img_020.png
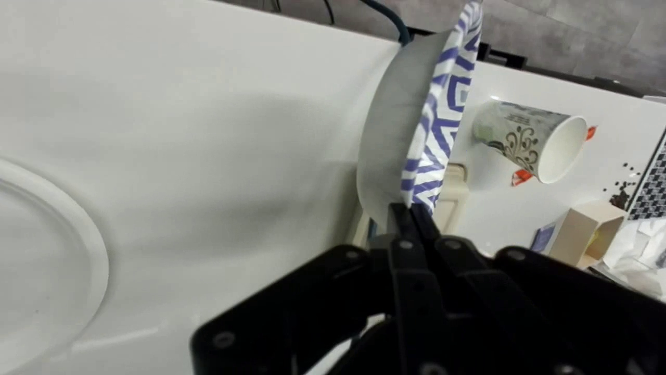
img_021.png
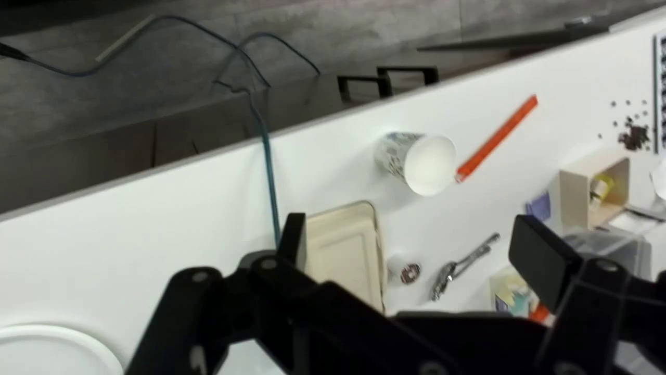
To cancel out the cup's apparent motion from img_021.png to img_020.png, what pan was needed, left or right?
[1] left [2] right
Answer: 2
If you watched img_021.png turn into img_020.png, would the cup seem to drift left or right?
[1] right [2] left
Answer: 1
